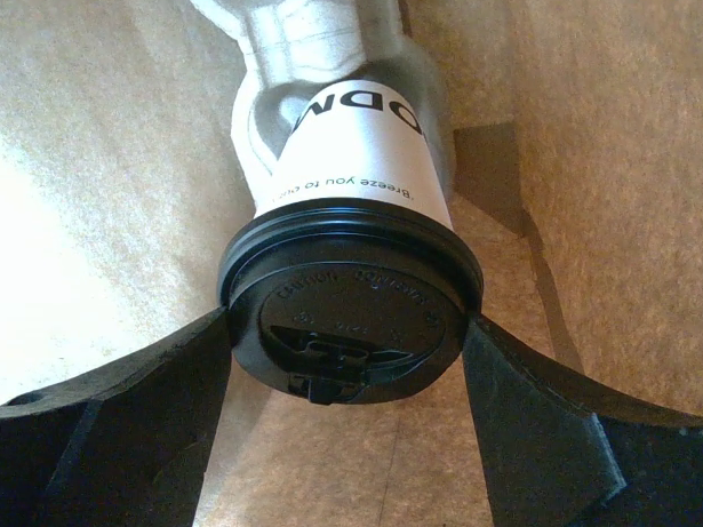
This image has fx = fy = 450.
Is the camera closer to pixel (375, 141) than to pixel (244, 111)? (Y/N) -> Y
Is the camera closer to pixel (399, 160) than to pixel (255, 221)? (Y/N) -> N
Is the camera closer to pixel (336, 177) than to pixel (118, 484)? (Y/N) -> N
Calculate the distance from pixel (336, 177) to pixel (255, 221). (Unit: cm) Digits only. -> 3.0
Checking: how far is pixel (460, 295) from my camera right now, in cm? Digits only. -> 13.2
what is distance between pixel (460, 295) and pixel (399, 160)
(Unit: cm) Digits only. -> 5.4
